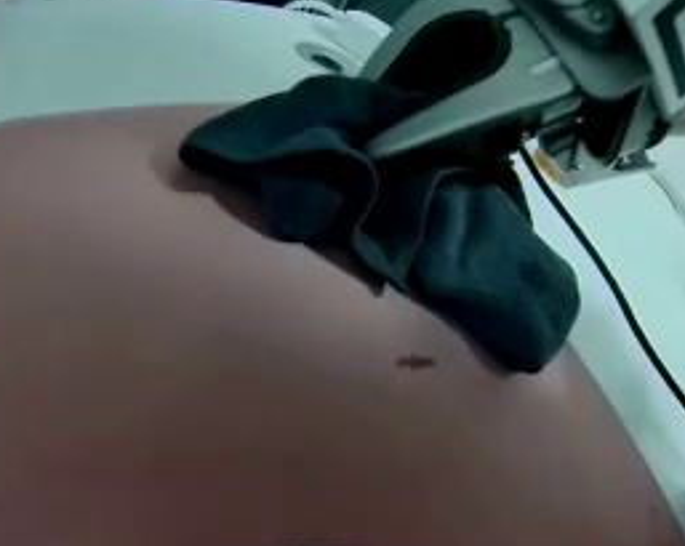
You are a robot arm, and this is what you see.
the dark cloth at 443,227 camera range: 0.180 m
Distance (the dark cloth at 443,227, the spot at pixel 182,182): 0.112 m
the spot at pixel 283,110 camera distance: 0.172 m
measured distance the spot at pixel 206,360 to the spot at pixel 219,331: 0.012 m
